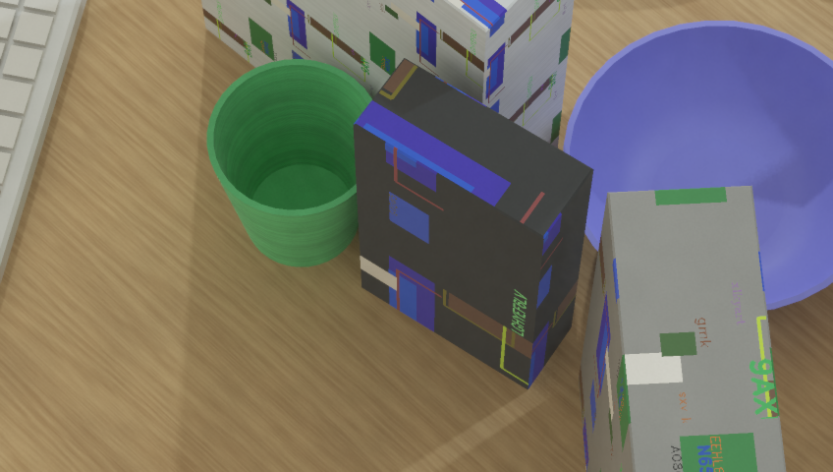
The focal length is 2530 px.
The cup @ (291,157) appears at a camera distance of 121 cm.
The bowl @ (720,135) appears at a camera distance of 122 cm.
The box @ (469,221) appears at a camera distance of 105 cm.
